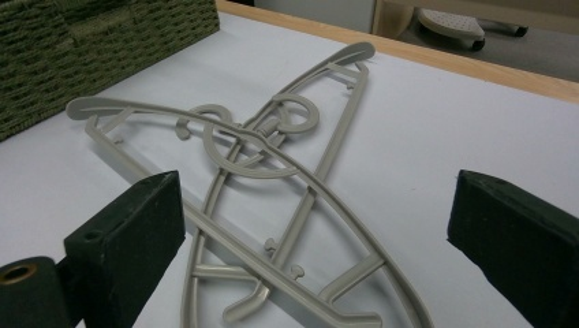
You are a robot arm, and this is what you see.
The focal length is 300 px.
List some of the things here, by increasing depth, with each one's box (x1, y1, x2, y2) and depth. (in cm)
green woven basket: [0, 0, 218, 141], 34.3 cm
office chair base: [418, 10, 485, 51], 155.5 cm

